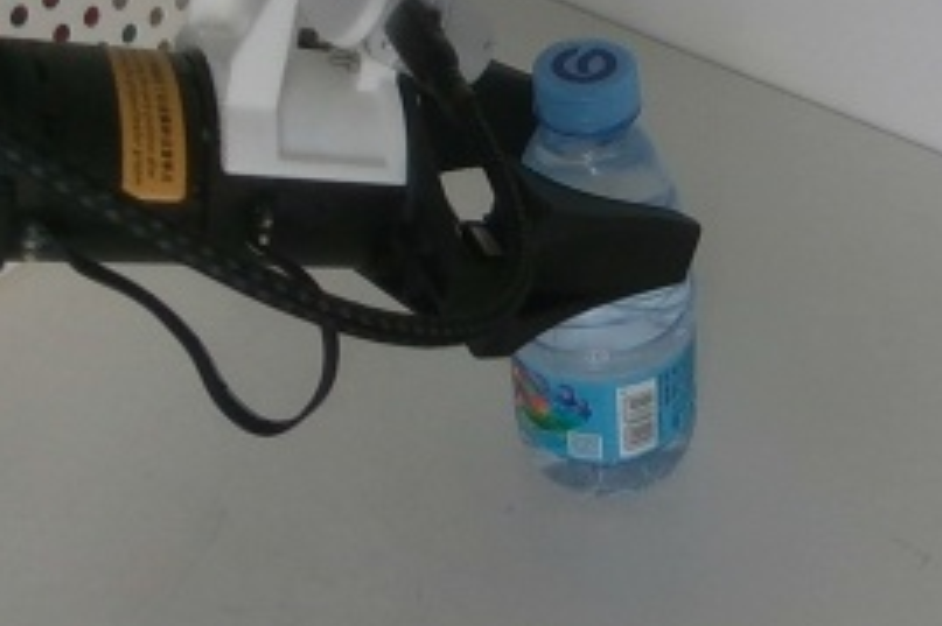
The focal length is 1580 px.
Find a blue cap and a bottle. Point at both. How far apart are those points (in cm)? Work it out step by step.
Blue cap: pixel (583, 71), depth ≈ 44.4 cm
Bottle: pixel (607, 372), depth ≈ 49.5 cm
Gap across the image ≈ 8.5 cm
Depth gap = 49.5 - 44.4 = 5.1 cm
Straight-line distance = √(gap across the image² + depth gap²) = √(8.5² + 5.1²) = 9.9 cm
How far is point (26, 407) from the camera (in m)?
0.608
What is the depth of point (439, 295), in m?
0.411
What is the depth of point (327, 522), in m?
0.565
